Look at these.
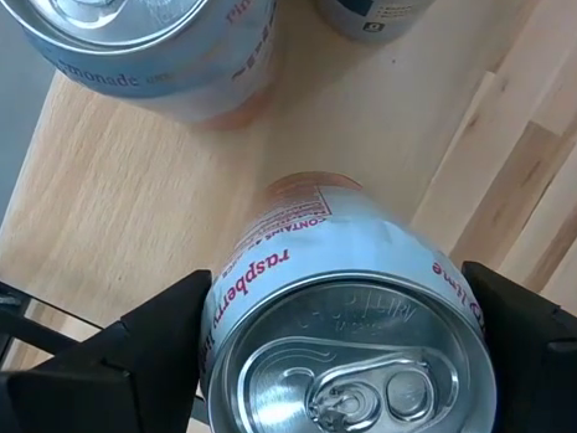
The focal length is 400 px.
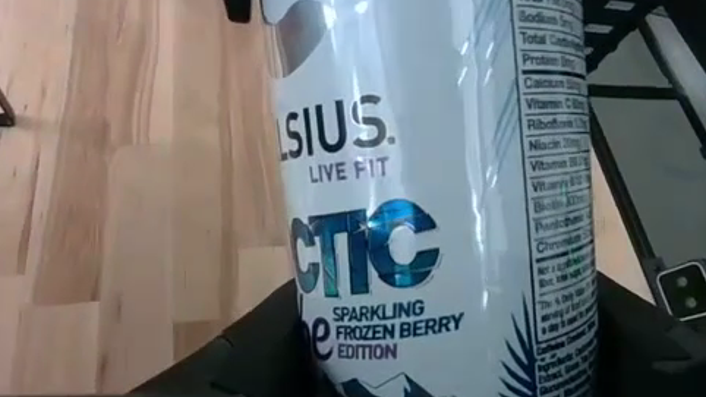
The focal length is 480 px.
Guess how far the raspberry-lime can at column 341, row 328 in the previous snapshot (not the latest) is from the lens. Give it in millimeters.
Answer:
77 mm.
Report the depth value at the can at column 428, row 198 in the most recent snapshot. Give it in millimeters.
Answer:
65 mm.
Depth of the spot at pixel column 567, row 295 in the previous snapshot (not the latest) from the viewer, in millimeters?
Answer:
362 mm.
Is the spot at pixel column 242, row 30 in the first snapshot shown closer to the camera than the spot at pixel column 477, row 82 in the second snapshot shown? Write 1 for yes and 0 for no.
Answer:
0
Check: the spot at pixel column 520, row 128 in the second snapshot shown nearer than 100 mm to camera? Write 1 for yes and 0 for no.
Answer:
1
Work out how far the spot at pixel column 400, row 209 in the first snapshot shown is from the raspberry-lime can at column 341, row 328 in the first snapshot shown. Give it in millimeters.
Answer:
138 mm.
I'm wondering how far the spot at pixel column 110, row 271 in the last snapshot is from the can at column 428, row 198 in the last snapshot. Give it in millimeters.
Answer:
311 mm.
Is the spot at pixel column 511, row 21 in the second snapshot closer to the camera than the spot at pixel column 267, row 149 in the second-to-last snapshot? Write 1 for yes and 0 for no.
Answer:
1
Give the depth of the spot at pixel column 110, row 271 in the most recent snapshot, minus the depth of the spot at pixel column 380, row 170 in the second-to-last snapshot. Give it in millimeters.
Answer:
117 mm.
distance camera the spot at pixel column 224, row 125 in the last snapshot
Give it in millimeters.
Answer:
392 mm.
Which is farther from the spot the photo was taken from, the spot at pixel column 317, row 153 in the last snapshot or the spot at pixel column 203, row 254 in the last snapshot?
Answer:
The spot at pixel column 203, row 254 in the last snapshot.
